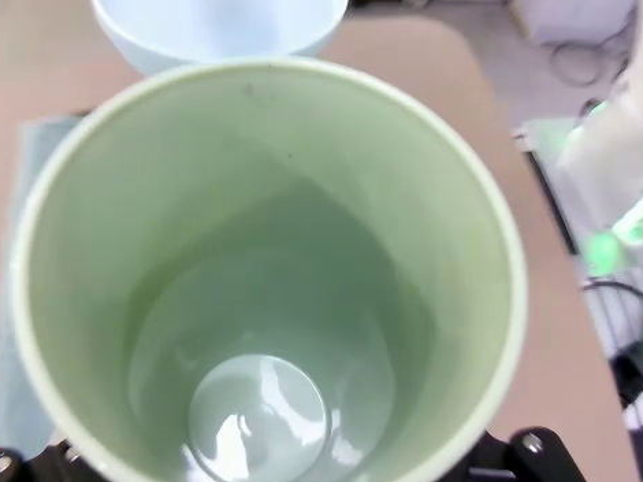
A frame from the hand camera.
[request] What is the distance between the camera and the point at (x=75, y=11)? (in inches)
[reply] about 77.6 inches
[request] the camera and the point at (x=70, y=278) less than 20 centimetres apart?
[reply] yes
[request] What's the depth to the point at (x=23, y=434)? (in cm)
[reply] about 28.4 centimetres
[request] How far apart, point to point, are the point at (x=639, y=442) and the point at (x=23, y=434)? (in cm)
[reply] about 57.2 centimetres
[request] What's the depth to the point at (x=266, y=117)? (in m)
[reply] about 0.112 metres
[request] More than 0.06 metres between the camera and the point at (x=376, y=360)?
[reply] yes
